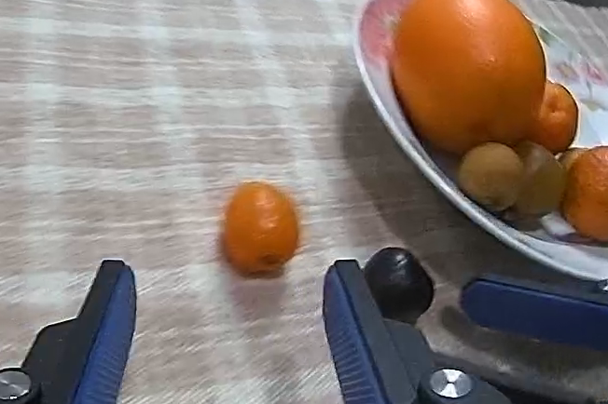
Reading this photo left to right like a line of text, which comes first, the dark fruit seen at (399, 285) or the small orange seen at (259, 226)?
the small orange
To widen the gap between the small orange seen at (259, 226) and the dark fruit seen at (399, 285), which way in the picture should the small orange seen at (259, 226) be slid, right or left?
left
